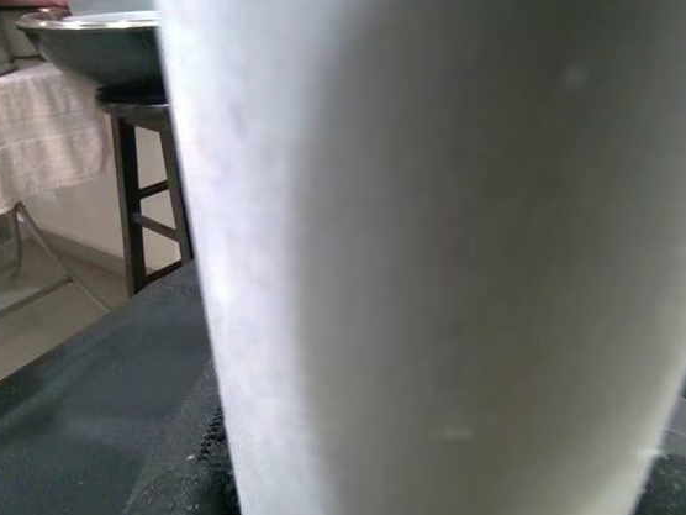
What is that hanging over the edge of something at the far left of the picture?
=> It is a pale pinkish-white cloth that looks like a towel.
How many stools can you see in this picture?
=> There is one stool visible.
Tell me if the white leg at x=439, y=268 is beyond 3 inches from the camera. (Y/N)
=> N
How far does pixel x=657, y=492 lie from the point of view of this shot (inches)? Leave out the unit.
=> 2.6
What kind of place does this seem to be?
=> It looks like an indoor room, with a tiled floor and a pale wall in the background.
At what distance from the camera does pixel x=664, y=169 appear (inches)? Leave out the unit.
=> 1.8
